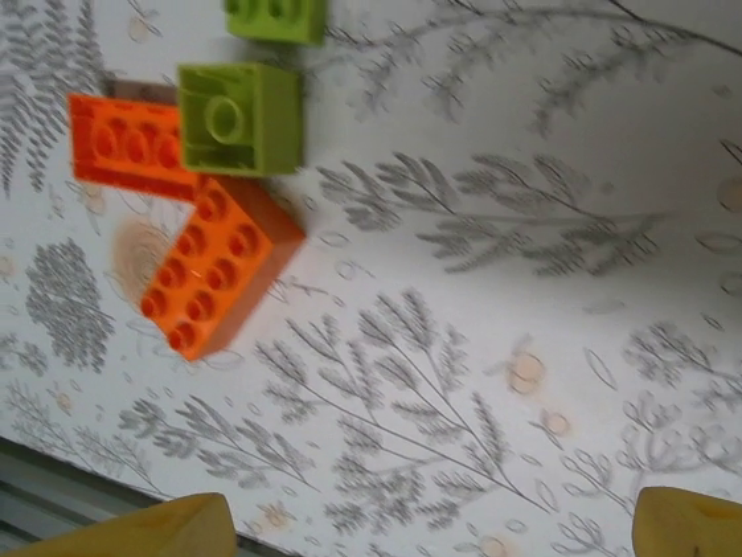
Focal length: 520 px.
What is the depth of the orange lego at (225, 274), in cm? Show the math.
Real size ≈ 3.4 cm
Endpoints: (177, 238), (259, 299)
Size in the image = √((259 - 177)² + (299 - 238)²) = 102 px
Distance = focal length · real size / size in the image = 520 · 3.4 / 102 = 17.3 cm
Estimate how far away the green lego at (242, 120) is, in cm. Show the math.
Real size ≈ 3.7 cm
Endpoints: (181, 120), (302, 120)
Size in the image = 302 - 181 = 121 px
Distance = focal length · real size / size in the image = 520 · 3.7 / 121 = 15.9 cm
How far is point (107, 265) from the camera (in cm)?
22.3
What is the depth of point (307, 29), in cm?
15.3
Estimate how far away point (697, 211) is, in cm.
13.3
